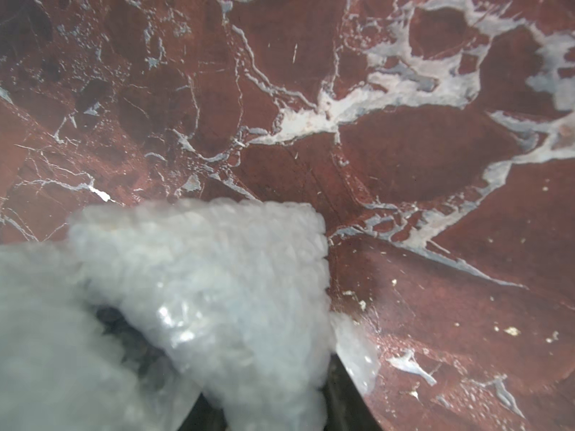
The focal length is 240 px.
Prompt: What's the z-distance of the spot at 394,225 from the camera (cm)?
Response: Estimated at 13.0 cm.

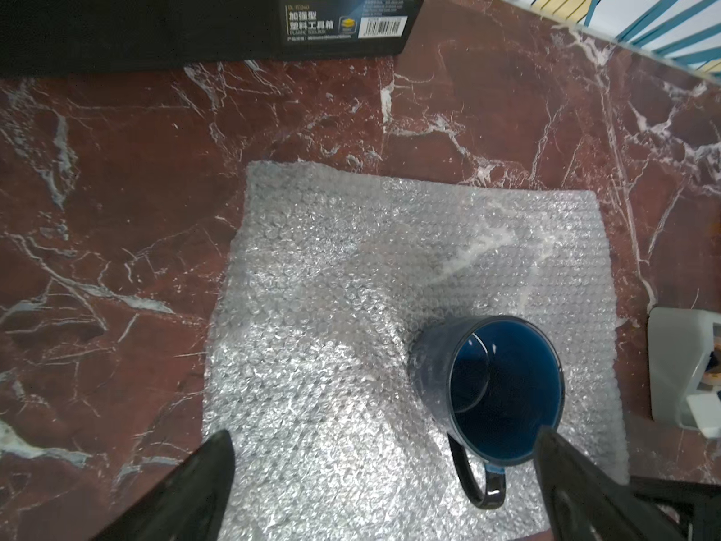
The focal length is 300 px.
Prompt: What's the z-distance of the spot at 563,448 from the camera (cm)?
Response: Estimated at 7.7 cm.

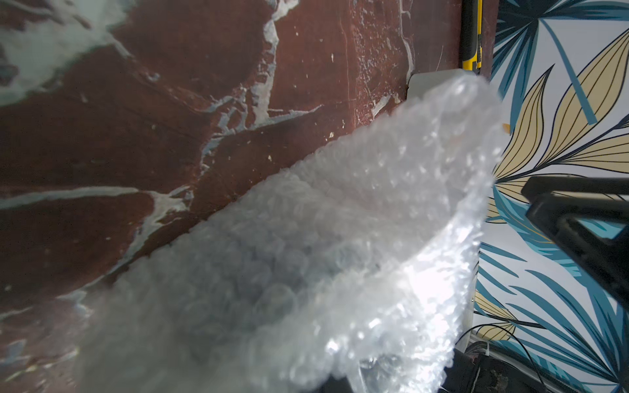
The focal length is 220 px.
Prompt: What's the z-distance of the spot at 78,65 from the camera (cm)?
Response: Estimated at 8.3 cm.

